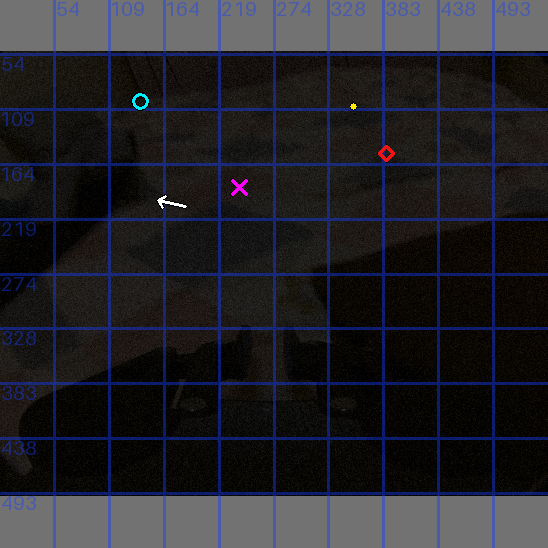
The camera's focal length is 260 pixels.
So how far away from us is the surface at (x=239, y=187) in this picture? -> Its depth is about 36.1 centimeters.
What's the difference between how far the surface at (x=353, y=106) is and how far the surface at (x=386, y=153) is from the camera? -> Approximately 16.1 centimeters.
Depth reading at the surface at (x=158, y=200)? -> Roughly 36.9 centimeters.
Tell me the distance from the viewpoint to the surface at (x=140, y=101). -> Depth: 93.4 centimeters.
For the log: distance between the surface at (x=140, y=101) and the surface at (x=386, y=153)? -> I'd say 120.4 centimeters.
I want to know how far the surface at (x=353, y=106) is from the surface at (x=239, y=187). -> Close to 40.6 centimeters.
